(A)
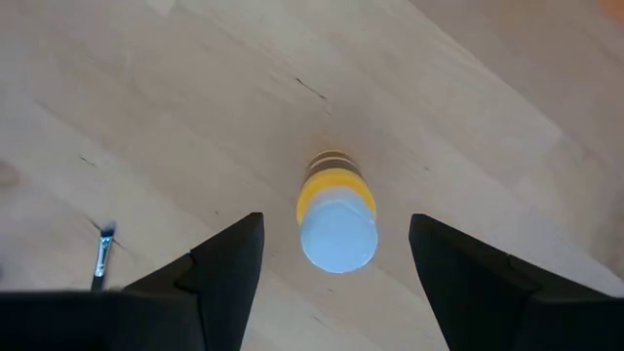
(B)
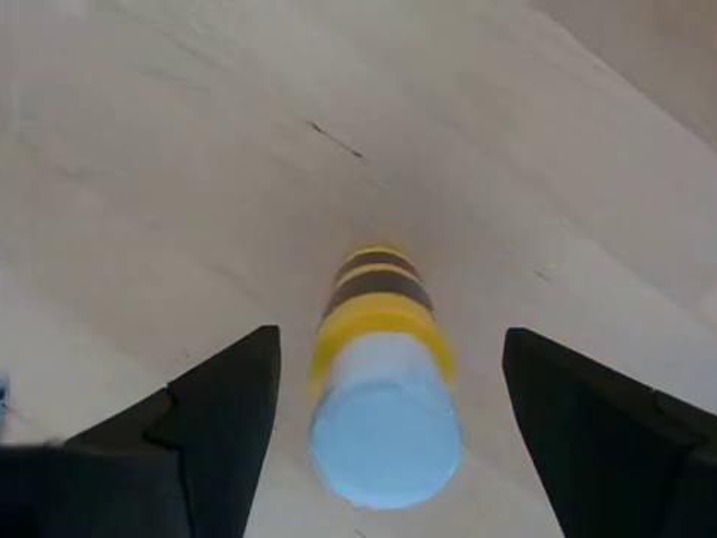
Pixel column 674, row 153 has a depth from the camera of 16.8 cm.
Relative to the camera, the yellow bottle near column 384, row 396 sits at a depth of 8.3 cm.
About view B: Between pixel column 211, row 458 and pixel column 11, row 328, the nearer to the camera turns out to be pixel column 211, row 458.
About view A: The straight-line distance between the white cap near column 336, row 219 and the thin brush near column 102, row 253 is 19.6 cm.
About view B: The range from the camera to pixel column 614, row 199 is 17.2 cm.
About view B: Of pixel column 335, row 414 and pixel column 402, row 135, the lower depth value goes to pixel column 335, row 414.
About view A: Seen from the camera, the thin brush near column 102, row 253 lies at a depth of 22.1 cm.
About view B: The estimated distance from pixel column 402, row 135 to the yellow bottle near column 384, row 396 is 11.0 cm.
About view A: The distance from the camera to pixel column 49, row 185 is 21.6 cm.
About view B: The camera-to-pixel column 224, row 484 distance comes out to 7.3 cm.
